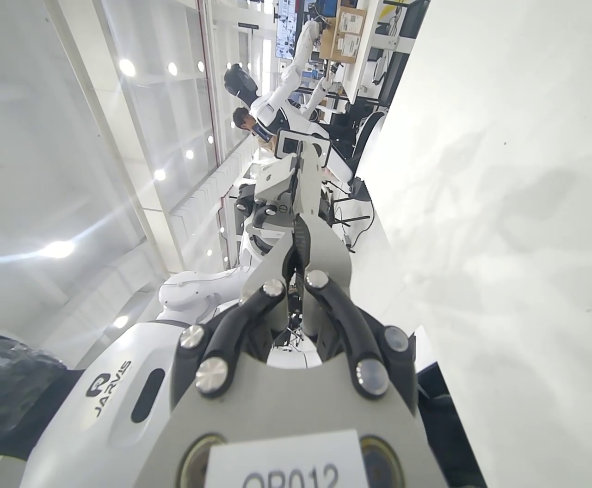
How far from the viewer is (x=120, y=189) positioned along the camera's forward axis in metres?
3.37

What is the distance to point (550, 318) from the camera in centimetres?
13.6

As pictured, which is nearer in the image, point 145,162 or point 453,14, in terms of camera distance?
point 453,14

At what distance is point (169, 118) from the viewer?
3.72 metres

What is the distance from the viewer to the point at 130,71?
2920 mm

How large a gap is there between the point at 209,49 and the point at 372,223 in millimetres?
4650

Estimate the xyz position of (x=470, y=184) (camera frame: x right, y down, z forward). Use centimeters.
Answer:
(17.2, -4.8, 21.6)

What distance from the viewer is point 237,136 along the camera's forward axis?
18.227 feet

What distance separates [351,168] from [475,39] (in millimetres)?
1509

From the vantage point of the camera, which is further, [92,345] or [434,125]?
[92,345]

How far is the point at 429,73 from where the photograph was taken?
316mm

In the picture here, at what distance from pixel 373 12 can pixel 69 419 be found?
1776 millimetres

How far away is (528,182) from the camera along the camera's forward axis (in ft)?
0.53

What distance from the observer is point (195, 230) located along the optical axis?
4.61m

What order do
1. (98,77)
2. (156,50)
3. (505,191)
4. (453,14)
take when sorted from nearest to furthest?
(505,191)
(453,14)
(98,77)
(156,50)

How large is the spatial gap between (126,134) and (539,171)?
4.20m

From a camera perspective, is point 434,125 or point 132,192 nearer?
point 434,125

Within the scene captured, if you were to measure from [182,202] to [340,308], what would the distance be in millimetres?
5049

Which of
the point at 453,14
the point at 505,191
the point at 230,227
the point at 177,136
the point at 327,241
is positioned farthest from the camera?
the point at 230,227

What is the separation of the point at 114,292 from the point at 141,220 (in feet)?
4.25

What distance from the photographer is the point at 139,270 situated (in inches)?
153.85

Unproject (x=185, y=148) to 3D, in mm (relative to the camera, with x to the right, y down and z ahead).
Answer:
(-2514, -1684, 4234)

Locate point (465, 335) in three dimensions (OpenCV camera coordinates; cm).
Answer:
(15.0, 10.0, 19.6)
